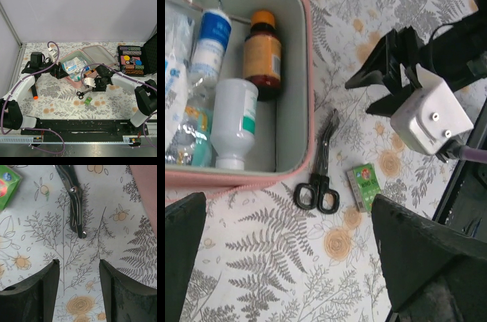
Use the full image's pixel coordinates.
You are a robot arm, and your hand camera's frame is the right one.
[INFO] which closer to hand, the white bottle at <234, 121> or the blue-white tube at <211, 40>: white bottle
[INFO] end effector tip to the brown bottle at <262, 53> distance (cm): 23
